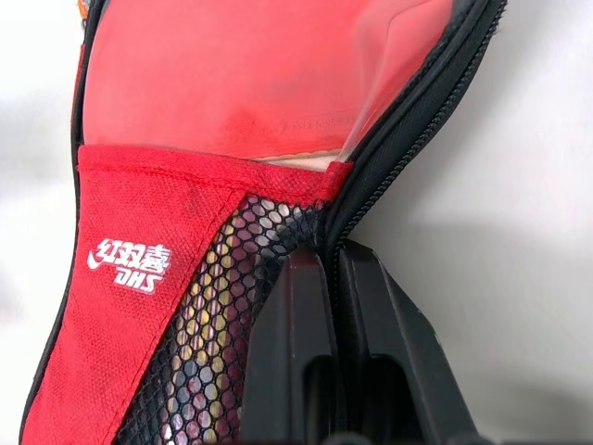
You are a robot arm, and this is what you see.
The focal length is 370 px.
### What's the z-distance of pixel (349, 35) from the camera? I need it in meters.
about 0.101m

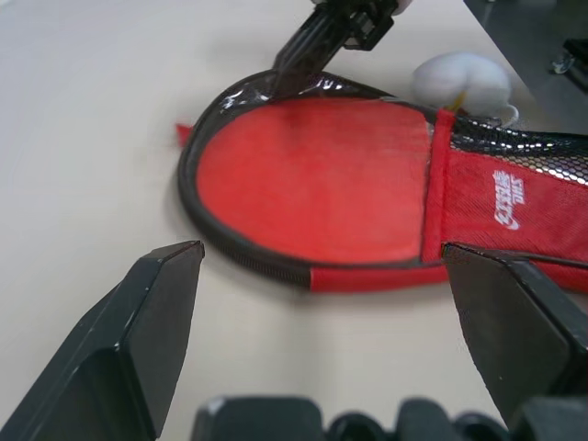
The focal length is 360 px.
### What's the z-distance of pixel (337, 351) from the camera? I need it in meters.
about 0.164m

